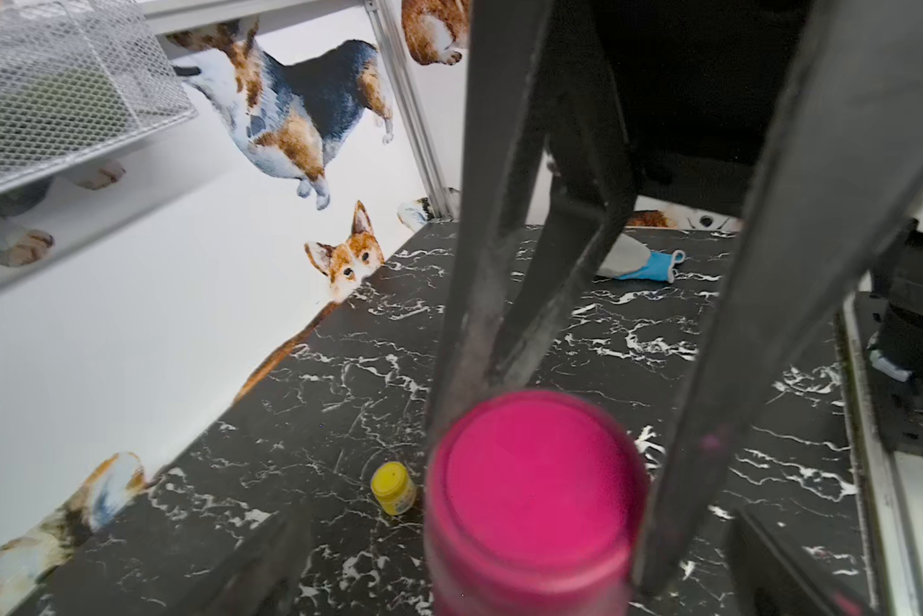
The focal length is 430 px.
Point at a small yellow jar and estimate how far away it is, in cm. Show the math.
Location: (393, 488)
Endpoints: (381, 466), (406, 510)
Apparent size = √((406 − 381)² + (510 − 466)²) = 51 px
True size ≈ 4.5 cm
Depth = focal length × true size ÷ apparent size = 430 × 4.5 ÷ 51 = 37.9 cm
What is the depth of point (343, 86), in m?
0.747
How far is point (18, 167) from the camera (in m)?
0.350
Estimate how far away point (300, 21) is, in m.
0.672
